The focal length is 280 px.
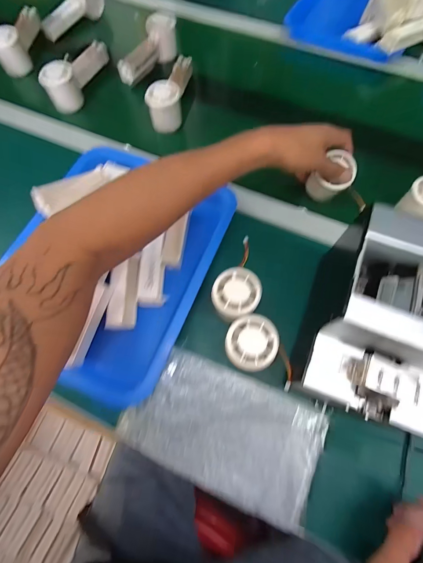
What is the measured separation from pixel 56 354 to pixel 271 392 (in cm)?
25.0

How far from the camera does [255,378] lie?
344mm

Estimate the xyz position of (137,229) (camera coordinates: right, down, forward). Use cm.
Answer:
(-7.2, -5.1, 27.3)

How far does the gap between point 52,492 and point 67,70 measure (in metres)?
1.00

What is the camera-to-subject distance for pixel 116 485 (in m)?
0.49

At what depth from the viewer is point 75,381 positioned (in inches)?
12.86

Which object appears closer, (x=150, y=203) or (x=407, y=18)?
(x=150, y=203)

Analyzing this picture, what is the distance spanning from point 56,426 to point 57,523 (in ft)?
0.77

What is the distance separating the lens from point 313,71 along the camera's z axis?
888 mm

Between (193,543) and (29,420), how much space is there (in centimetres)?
44.4

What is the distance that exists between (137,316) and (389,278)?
0.964 feet

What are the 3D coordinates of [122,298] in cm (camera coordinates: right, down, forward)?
(-11.4, 2.2, 35.5)

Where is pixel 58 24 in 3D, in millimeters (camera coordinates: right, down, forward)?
(-345, -578, 626)

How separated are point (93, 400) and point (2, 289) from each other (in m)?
0.20

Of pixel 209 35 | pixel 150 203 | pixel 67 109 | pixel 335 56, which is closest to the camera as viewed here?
pixel 150 203

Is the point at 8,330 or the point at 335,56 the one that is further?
the point at 335,56

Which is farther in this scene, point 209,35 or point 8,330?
point 209,35

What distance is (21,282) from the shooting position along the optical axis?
7.71 inches

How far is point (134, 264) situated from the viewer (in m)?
0.38

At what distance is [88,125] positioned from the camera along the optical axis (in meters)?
0.57

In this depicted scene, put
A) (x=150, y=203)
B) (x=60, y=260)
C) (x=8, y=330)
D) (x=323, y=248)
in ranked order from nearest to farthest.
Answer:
(x=8, y=330) → (x=60, y=260) → (x=150, y=203) → (x=323, y=248)

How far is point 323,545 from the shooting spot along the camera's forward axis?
0.972ft

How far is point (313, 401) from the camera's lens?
33.6 cm
